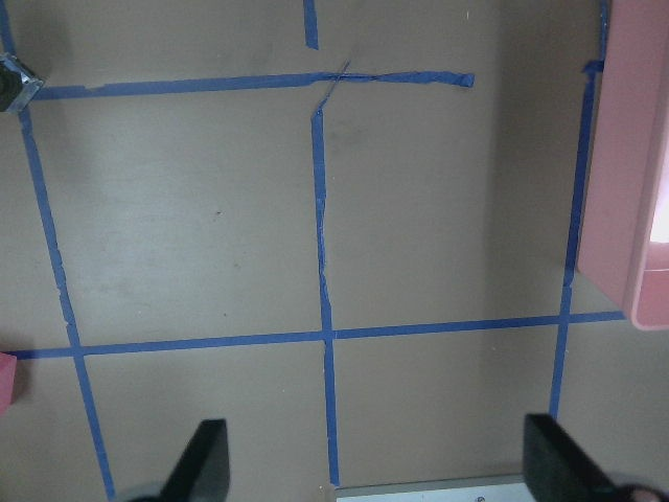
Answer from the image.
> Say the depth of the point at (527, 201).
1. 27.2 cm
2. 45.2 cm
2
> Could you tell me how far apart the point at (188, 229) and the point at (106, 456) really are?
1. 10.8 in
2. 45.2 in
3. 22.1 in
1
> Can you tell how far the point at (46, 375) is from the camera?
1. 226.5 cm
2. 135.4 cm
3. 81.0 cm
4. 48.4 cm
4
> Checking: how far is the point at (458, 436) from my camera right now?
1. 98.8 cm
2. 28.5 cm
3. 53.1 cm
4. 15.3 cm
3
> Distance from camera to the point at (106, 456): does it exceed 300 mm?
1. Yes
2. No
1
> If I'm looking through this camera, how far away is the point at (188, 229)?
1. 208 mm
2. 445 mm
2
